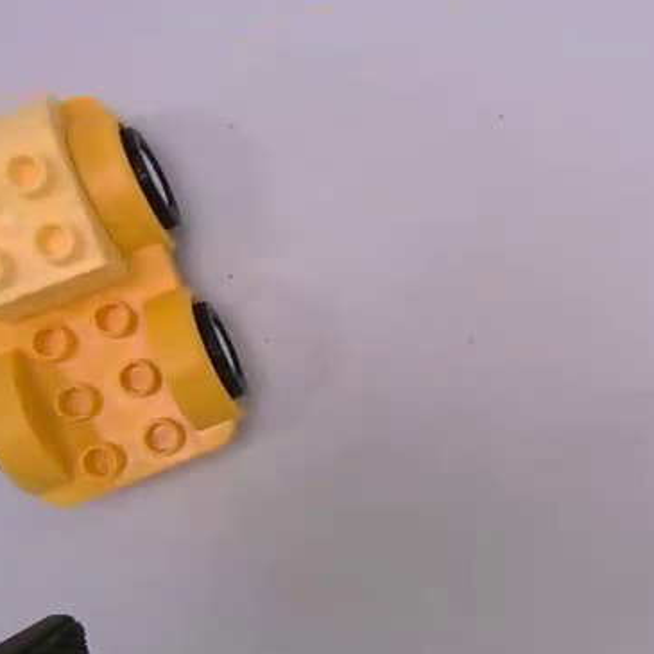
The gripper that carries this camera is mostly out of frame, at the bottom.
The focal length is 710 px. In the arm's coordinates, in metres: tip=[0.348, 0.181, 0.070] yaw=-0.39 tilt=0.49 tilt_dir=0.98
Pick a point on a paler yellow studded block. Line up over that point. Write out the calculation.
Paler yellow studded block: at (34, 215)
Going straight down, the gripper lands at: (386, 527)
Gap right in the image: about -0.079 m
Gap up in the image: about 0.076 m
Image right, in the arm's axes = (cos(yaw), sin(yaw)) = (cos(-0.39), sin(-0.39)) = (0.925, -0.380)
Image up, in the arm's axes = (-sin(yaw), cos(yaw)) = (0.380, 0.925)
Move = gap right * image right + gap up * image up = -0.079 * (0.925, -0.380) + 0.076 * (0.380, 0.925) = (-0.044, 0.100) m
Target = tip + move = (0.348, 0.181) + (-0.044, 0.100) = (0.304, 0.281) m
Length of the move = sqrt((-0.044)^2 + 0.100^2) = 0.109 m
Lined up to begin with (within 0.02 m)? 0.109 >= 0.02, so no
